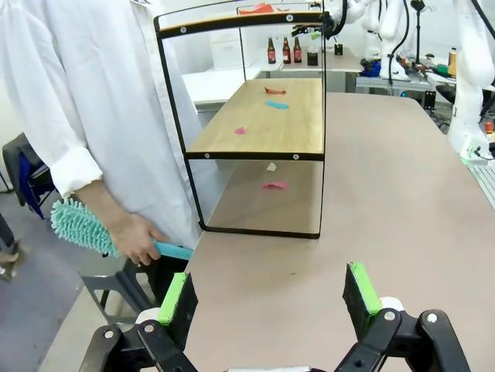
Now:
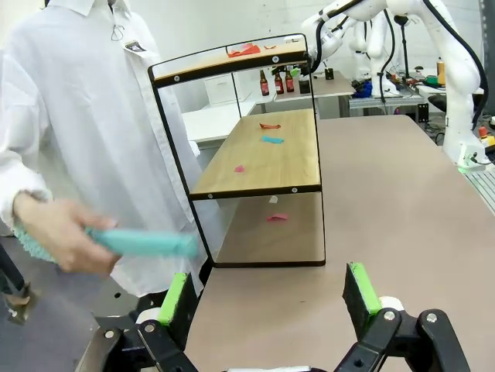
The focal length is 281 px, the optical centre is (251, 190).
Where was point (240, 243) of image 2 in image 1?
[234, 208]
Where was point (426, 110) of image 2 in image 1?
[433, 98]
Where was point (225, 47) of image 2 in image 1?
[236, 3]
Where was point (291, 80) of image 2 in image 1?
[299, 51]
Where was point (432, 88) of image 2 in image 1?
[442, 77]
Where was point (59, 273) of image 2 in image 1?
[49, 229]
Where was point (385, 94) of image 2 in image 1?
[393, 76]
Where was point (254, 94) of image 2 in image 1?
[260, 61]
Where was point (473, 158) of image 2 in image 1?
[476, 151]
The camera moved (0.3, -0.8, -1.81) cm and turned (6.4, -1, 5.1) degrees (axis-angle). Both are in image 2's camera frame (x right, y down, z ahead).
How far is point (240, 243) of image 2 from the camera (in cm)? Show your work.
Same point in image 1: (234, 208)
Lens distortion: small
Corrected for the turn = (234, 208) rotated by (-6.4, 1, -5.1) degrees = (242, 241)
Parallax in x = 242 − 240 = 2 px, too small to triangulate
Estimated depth ≈ 55.5 cm
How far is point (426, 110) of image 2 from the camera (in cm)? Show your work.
Same point in image 1: (433, 98)
Lens distortion: too large to triangulate
Estimated depth ≈ 178.9 cm
